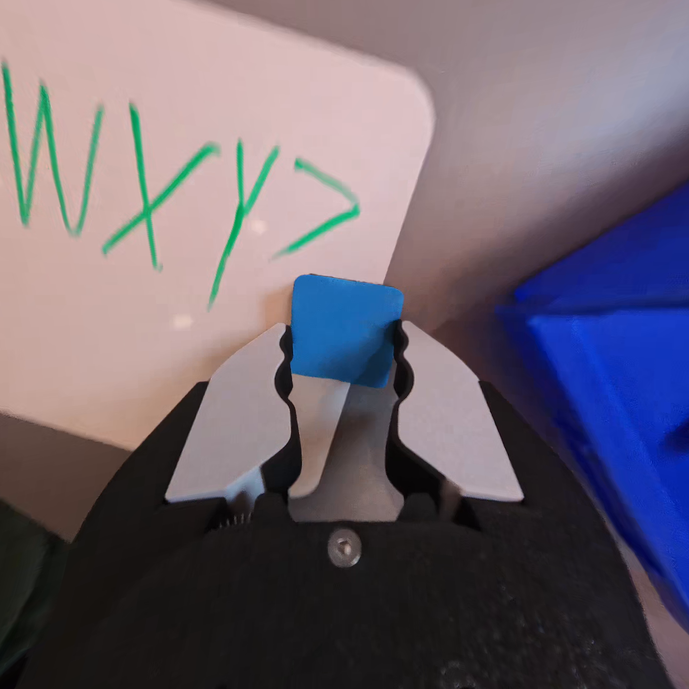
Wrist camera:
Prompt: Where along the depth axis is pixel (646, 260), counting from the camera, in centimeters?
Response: The depth is 8.2 centimeters.

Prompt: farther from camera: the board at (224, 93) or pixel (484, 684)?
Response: The board at (224, 93) is further away.

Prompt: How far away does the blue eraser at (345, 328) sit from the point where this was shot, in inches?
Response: It's 5.2 inches away.

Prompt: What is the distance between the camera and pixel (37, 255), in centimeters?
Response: I'd estimate 15.7 centimeters.

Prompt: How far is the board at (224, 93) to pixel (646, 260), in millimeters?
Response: I'd say 174 millimeters.

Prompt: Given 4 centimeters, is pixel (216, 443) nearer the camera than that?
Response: no

